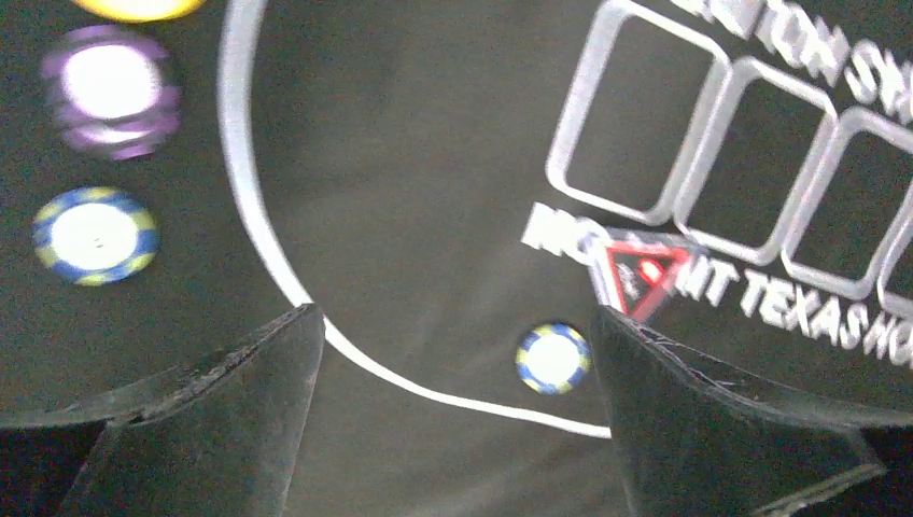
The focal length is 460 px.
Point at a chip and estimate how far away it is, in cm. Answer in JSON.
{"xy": [93, 228], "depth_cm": 19.2}
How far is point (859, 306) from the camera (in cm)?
29.3
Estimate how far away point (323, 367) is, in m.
0.234
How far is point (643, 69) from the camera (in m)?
0.226
